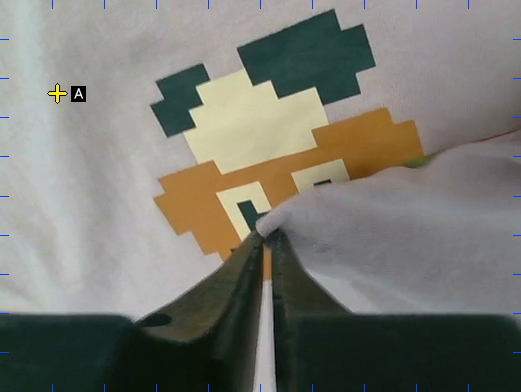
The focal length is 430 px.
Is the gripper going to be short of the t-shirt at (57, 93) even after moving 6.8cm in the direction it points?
Nope.
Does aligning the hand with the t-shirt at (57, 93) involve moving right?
Nope.
